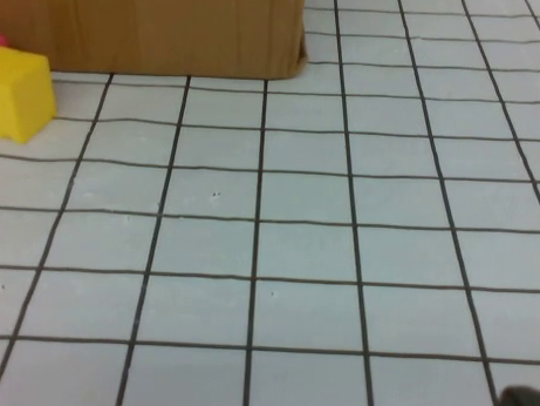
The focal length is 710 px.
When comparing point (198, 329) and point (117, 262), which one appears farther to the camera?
point (117, 262)

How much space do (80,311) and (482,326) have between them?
16.9cm

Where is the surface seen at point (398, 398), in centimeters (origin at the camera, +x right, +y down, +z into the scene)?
(5.0, 7.5, 27.0)

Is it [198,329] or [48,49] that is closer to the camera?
[198,329]

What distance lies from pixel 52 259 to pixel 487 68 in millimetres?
299

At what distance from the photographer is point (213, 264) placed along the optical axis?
1.050 feet

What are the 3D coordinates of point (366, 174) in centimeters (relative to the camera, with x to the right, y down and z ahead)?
(5.1, -1.5, 37.6)

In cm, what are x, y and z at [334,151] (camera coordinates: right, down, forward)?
(3.5, -2.8, 38.9)

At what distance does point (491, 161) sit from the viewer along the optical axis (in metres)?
0.389

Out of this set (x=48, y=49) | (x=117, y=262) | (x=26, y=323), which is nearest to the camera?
(x=26, y=323)

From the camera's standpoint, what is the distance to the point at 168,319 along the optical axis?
0.964 feet

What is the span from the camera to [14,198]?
346mm

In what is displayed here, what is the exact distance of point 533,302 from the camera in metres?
0.312

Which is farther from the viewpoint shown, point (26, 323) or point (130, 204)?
point (130, 204)

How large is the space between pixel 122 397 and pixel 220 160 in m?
0.152

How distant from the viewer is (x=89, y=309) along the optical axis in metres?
0.296

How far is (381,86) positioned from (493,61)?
0.084 metres

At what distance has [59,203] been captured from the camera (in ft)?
1.135

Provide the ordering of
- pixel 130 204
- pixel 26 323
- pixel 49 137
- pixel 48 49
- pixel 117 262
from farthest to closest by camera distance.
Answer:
pixel 48 49 → pixel 49 137 → pixel 130 204 → pixel 117 262 → pixel 26 323

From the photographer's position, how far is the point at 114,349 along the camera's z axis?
0.924 feet

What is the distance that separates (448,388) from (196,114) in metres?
0.214

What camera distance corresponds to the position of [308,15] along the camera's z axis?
0.509 meters

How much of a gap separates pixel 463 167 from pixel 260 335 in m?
0.160
